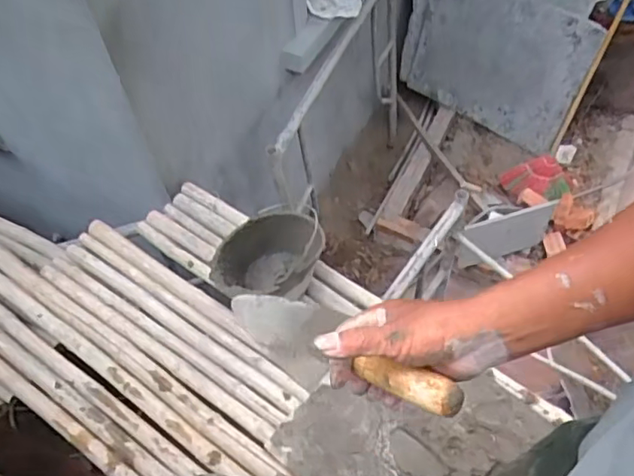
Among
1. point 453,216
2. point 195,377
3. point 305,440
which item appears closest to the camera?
point 305,440

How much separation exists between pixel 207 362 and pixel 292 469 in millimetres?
379

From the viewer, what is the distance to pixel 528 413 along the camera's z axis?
142.8 centimetres

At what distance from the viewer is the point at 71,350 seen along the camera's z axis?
5.325ft

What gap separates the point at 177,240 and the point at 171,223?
0.230 feet

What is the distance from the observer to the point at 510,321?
43.4 cm

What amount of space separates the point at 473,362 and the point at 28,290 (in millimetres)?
1615

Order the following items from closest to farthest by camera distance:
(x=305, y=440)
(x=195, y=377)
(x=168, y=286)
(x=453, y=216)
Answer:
(x=305, y=440) < (x=195, y=377) < (x=168, y=286) < (x=453, y=216)

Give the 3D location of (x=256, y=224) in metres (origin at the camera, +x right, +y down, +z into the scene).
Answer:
(-0.168, -0.037, 1.638)

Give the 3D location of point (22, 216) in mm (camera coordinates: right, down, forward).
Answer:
(-1288, -94, 2610)

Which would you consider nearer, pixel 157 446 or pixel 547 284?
pixel 547 284

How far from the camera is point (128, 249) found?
1.808 meters

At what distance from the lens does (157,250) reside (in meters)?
1.848

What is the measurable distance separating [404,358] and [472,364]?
57 millimetres

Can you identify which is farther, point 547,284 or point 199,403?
point 199,403

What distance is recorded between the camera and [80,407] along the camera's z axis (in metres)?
1.509

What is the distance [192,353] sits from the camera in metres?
1.590

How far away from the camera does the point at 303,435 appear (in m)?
1.405

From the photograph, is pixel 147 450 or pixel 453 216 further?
pixel 453 216

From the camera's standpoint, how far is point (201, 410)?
148.5cm

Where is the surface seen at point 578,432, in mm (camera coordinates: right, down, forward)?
(263, 196, 563)

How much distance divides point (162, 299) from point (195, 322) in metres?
0.138

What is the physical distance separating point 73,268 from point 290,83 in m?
1.504
